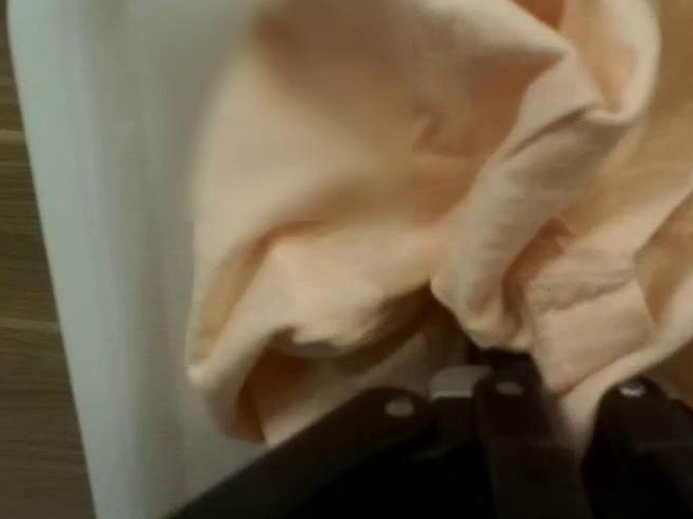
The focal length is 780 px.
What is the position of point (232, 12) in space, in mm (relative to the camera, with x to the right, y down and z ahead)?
(-21, -46, 147)

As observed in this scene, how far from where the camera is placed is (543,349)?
0.139m

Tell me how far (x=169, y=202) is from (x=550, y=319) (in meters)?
0.087

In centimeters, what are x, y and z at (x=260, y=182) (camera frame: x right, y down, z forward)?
(-1.6, -1.5, 15.0)

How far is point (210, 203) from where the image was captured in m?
0.153

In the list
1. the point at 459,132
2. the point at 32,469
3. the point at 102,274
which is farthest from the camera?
the point at 32,469

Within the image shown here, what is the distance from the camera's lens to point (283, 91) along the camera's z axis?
0.481ft

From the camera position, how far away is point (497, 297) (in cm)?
13.7

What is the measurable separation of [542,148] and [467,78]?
0.70 inches

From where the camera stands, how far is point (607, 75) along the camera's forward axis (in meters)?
0.125

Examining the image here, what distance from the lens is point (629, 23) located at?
124mm

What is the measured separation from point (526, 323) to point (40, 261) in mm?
554

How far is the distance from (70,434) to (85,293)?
1.902 ft

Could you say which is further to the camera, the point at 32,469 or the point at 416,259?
the point at 32,469

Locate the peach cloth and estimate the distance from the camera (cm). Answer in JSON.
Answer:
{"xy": [359, 107], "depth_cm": 14.2}

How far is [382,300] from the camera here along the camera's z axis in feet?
0.470

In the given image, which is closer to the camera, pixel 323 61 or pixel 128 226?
pixel 323 61

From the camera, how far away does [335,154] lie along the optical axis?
0.481 ft
